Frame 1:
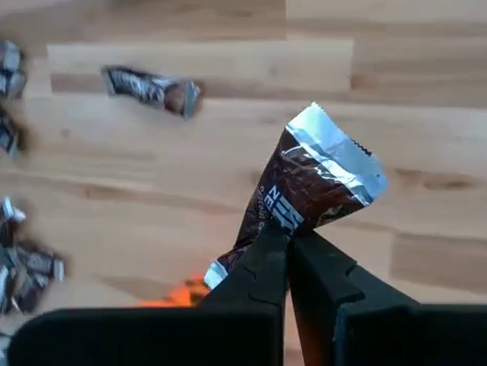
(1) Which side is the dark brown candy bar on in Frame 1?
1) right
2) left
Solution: 2) left
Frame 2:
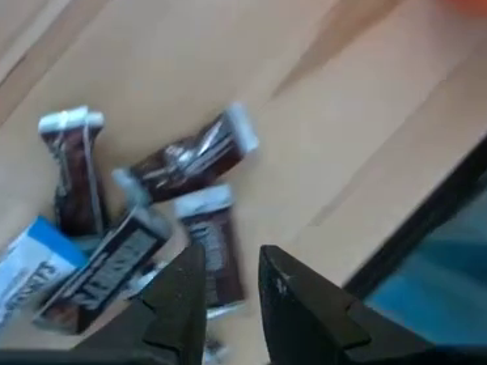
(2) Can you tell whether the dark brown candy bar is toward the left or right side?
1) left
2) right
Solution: 1) left
